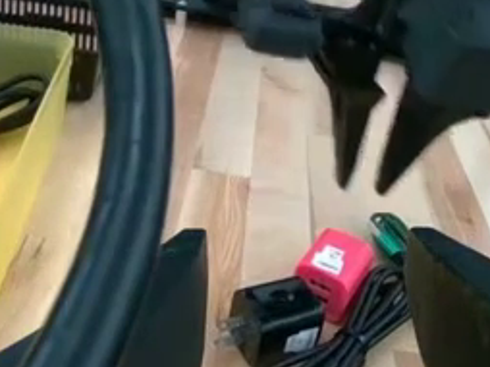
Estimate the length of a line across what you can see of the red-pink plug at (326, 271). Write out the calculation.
Real span ≈ 3.5 cm
Opposite edges: (302, 259), (359, 288)
Span in pixels = sqrt((359 - 302)^2 + (288 - 259)^2) = 64 px
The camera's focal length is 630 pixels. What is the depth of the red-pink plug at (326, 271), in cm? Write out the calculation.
Distance = focal length * real span / span in pixels = 630 * 3.5 / 64 = 34.5 cm
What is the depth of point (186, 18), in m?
0.709
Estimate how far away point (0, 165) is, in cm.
42.7
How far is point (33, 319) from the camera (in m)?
0.322
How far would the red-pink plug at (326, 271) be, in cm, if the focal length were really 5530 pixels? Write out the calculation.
Distance = focal length * real span / span in pixels = 5530 * 3.5 / 64 = 302.4 cm
